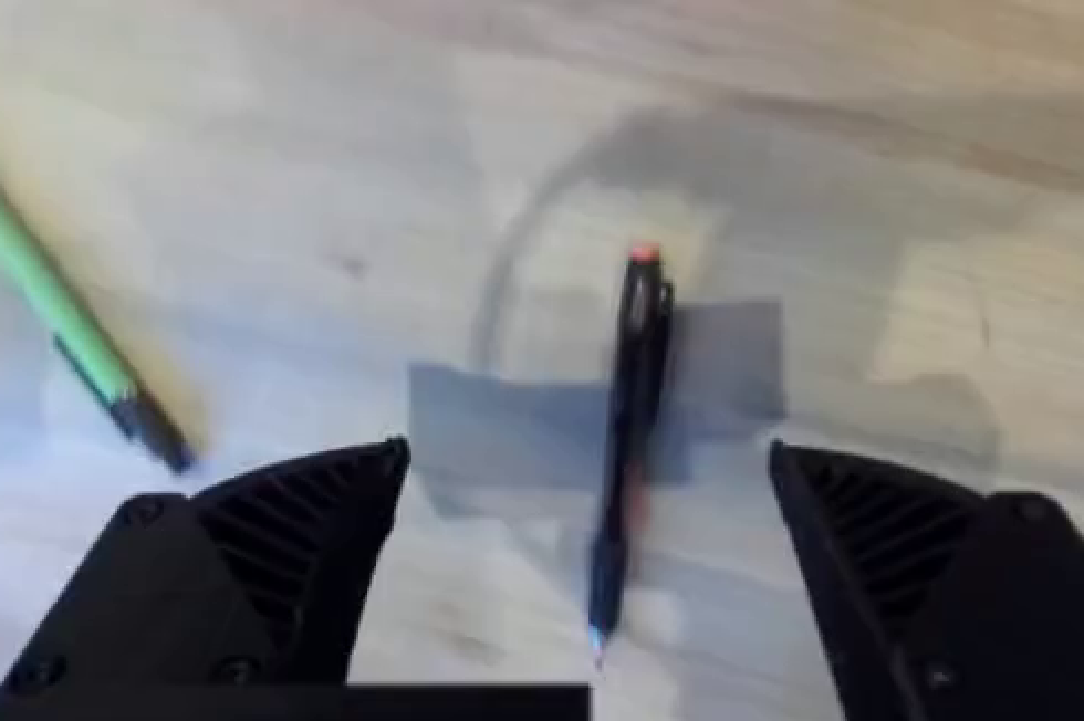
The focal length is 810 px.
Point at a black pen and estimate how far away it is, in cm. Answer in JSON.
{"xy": [647, 295], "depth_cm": 25.1}
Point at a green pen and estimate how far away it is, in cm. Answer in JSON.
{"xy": [18, 253], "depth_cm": 27.1}
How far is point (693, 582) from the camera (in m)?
0.284
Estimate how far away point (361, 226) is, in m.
0.264
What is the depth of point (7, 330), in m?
0.286
